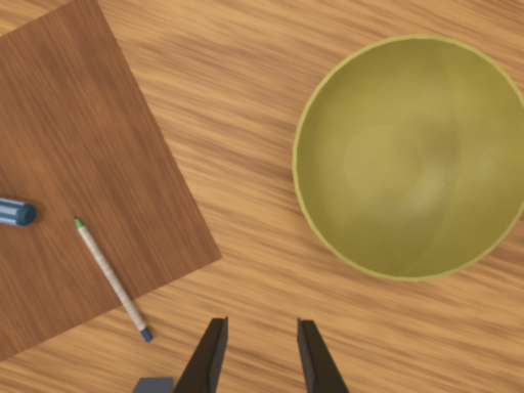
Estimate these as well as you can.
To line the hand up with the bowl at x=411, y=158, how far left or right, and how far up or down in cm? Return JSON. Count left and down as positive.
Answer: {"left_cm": -13.6, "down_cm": -7.9}
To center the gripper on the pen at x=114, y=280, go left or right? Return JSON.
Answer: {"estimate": "left"}
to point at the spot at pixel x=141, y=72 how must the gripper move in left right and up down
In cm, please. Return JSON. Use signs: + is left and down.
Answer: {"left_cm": 11.1, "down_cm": -15.7}
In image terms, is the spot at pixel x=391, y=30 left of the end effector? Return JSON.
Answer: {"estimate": false}
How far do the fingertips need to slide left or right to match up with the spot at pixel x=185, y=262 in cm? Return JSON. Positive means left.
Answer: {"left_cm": 7.4}
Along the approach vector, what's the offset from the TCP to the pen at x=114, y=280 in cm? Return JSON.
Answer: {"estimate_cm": 15.1}
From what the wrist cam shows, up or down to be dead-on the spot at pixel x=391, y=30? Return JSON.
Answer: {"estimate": "up"}
